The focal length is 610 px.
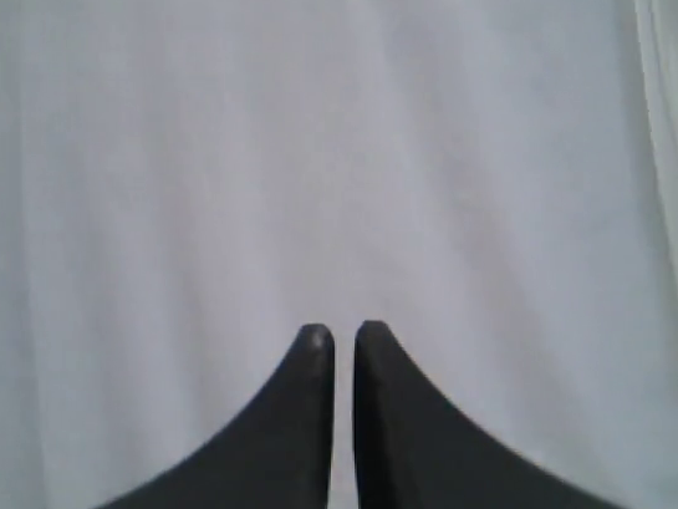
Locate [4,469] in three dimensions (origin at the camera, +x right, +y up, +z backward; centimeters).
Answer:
(-29.6, -19.0, -55.0)

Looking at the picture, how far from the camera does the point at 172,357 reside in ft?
1.831

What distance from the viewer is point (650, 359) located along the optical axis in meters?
0.592

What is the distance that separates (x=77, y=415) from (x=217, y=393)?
0.408 feet

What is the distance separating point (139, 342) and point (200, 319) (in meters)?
0.058

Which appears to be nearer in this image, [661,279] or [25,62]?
[25,62]

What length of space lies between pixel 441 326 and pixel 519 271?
0.293 feet

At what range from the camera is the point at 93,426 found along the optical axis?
555 mm

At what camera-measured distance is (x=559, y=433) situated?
0.589m

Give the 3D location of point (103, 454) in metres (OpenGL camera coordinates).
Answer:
(-0.210, -0.179, -0.556)

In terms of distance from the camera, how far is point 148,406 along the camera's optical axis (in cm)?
55.8

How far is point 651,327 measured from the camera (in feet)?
1.940

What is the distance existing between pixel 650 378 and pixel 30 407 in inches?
22.33

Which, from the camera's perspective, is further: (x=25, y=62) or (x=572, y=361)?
(x=572, y=361)

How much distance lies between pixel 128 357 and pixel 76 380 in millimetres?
49

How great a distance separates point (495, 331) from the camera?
0.582 metres

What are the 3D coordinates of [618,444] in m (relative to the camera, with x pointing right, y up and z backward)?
(0.261, -0.177, -0.594)

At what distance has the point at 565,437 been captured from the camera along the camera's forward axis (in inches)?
23.21

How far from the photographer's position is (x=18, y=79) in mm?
534

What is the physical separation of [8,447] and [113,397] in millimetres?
101
